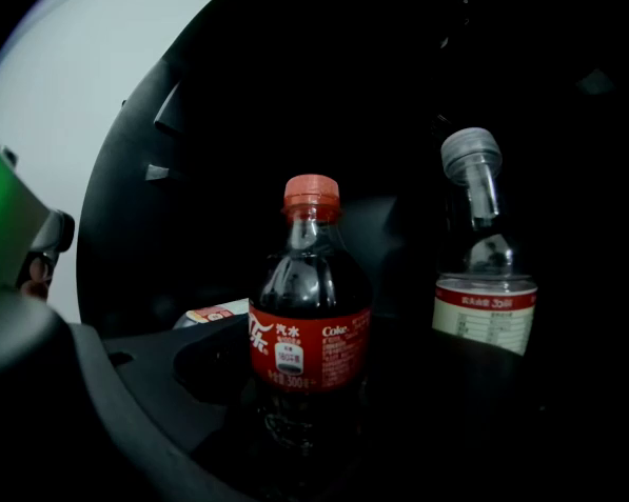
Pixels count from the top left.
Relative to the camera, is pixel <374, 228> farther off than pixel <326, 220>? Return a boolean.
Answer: true
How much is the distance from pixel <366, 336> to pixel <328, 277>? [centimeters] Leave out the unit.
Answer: 3.4
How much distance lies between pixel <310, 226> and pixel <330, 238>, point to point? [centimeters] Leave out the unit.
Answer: 1.1
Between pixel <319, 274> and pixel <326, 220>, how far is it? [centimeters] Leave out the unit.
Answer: 2.6
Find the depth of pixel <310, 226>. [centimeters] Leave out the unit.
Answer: 7.2
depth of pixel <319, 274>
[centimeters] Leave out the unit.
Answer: 6.3
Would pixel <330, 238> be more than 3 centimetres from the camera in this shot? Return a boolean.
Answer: true
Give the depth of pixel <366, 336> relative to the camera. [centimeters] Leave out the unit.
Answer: 6.7
